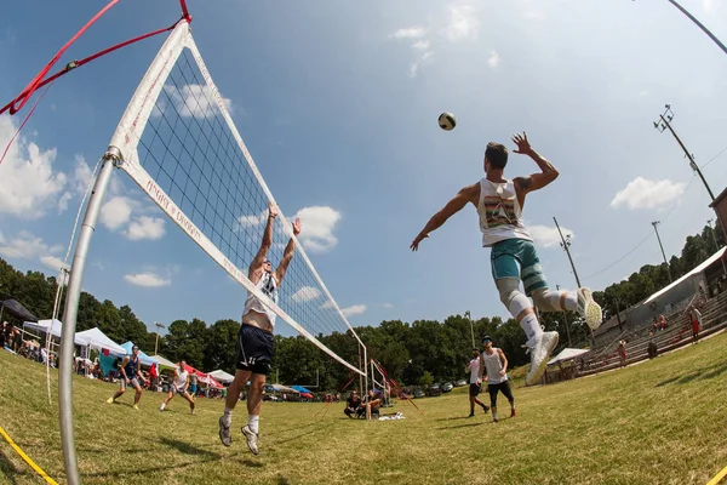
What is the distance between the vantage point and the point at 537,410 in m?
9.36

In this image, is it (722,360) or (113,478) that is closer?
(113,478)

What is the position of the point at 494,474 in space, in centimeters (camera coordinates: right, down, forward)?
(126, 222, 412)

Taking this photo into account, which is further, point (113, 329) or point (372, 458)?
point (113, 329)

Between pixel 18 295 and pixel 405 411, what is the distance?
263 feet

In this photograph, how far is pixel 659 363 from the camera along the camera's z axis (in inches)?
624

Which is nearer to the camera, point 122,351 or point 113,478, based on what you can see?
point 113,478

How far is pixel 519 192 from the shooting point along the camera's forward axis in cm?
443

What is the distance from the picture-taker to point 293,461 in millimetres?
5309

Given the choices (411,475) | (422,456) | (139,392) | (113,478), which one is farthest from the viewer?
(139,392)

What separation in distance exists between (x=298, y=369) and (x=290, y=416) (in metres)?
63.3

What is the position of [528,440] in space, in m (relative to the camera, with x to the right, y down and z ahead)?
(2.14, 2.56, 5.56)

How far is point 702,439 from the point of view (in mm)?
3553

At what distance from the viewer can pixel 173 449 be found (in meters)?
5.34

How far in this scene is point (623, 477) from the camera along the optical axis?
10.8 ft

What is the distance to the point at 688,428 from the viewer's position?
156 inches

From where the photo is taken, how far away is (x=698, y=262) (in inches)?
2901

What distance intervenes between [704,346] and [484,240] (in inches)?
641

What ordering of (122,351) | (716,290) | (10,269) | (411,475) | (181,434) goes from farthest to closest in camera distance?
1. (10,269)
2. (716,290)
3. (122,351)
4. (181,434)
5. (411,475)

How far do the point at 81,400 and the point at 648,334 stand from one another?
3622cm

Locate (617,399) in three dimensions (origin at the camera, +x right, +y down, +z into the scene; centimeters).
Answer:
(453, 280, 769)

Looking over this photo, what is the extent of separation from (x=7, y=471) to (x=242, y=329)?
2.61 metres

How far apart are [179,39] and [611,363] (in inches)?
1232
